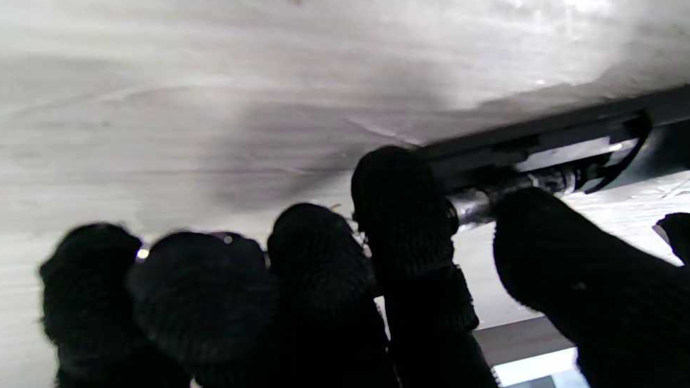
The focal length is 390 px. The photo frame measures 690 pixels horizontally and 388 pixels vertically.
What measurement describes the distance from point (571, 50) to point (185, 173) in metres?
0.084

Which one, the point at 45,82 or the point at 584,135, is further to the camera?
the point at 584,135

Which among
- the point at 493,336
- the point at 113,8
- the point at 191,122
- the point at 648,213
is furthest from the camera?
the point at 493,336

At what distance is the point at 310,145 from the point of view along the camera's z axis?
87 mm

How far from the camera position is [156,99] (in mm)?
69

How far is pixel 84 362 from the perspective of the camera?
6.9cm

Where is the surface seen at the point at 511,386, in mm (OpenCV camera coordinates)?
(219, 253, 476)

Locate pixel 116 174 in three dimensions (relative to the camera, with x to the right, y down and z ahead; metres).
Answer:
(-0.046, -0.004, 0.083)

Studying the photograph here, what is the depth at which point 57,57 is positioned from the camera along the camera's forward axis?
5.9cm

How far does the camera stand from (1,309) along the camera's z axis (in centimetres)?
12.7

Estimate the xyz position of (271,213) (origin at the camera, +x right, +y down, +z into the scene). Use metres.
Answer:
(-0.020, 0.006, 0.109)

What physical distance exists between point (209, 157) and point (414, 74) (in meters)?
0.045

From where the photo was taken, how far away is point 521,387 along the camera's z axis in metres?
0.478

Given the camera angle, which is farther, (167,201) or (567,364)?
(567,364)

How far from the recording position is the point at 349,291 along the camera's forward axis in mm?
73

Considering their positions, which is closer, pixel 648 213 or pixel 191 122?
pixel 191 122

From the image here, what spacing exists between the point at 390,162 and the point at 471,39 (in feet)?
0.089

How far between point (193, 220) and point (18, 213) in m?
0.035

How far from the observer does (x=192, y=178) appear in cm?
8.9

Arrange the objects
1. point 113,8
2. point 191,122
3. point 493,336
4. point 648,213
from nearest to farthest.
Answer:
point 113,8 < point 191,122 < point 648,213 < point 493,336

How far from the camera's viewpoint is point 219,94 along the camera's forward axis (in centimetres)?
7.0

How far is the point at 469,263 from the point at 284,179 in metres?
0.133

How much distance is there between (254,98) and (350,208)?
50 millimetres
